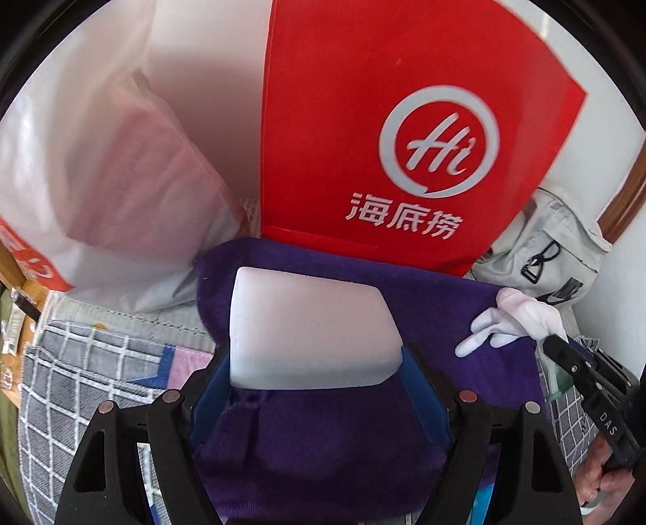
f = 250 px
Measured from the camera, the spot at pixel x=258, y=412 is 16 cm away.
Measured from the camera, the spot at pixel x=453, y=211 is 17 cm away.
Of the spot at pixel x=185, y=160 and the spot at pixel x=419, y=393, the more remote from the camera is the spot at pixel x=185, y=160.
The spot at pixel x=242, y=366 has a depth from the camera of 8 cm.
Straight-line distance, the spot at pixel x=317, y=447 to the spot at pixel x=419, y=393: 11 cm.
